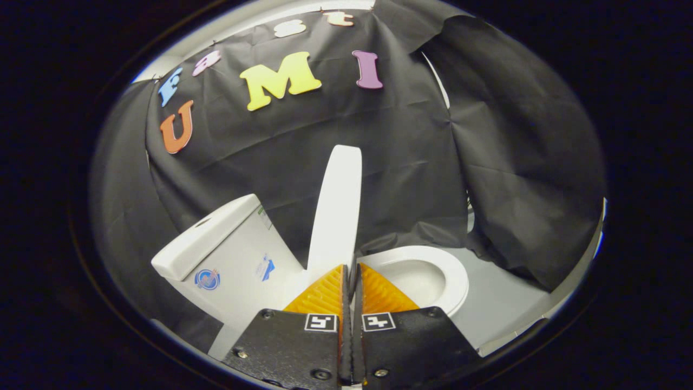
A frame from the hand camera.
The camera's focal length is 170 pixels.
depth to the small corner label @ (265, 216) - 46.2 cm
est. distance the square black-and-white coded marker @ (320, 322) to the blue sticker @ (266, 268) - 37.4 cm
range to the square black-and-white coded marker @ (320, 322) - 6.1 cm
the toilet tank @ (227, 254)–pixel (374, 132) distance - 88.0 cm
